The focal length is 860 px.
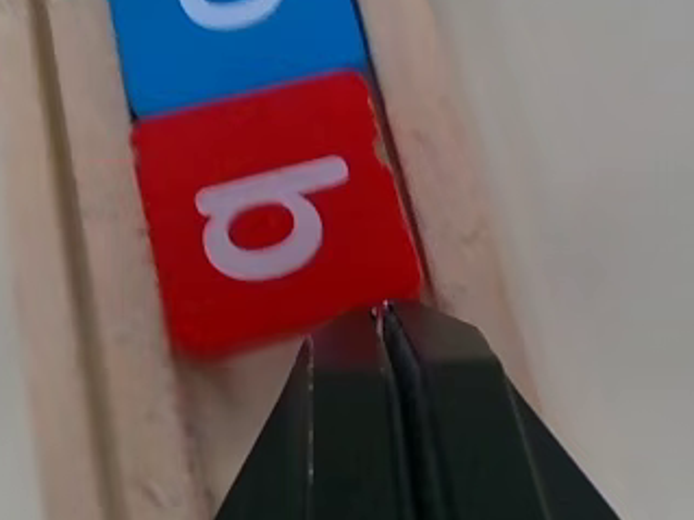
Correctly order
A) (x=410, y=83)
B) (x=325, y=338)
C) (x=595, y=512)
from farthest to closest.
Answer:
(x=410, y=83) → (x=325, y=338) → (x=595, y=512)

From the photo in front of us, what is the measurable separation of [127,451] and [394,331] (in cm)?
3.8

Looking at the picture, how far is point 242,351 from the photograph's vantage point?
10.4cm

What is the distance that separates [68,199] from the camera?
11.2cm

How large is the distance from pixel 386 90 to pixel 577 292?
38mm

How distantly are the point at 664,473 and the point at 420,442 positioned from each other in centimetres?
6.0

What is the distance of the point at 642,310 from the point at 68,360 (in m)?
0.077

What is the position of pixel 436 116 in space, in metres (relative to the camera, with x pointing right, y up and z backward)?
(0.012, 0.019, -0.116)

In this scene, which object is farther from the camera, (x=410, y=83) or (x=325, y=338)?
(x=410, y=83)

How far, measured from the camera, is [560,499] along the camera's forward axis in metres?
0.065

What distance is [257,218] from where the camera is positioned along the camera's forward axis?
105mm

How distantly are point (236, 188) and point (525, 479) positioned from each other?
0.056 metres

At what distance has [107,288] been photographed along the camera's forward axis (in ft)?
0.356

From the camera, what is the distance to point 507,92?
4.99 inches

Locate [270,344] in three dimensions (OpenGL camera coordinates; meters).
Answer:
(-0.009, -0.010, -0.104)

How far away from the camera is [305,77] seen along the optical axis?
4.36 inches

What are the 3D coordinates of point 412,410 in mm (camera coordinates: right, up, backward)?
(5, -13, -73)

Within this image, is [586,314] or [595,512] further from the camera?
[586,314]

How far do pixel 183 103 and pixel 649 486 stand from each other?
7.9 cm

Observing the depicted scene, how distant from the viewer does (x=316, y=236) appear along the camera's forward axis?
0.104 m

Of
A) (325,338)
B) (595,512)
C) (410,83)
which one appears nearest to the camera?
(595,512)

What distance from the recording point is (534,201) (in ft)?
0.402

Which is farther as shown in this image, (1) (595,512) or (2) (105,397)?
(2) (105,397)
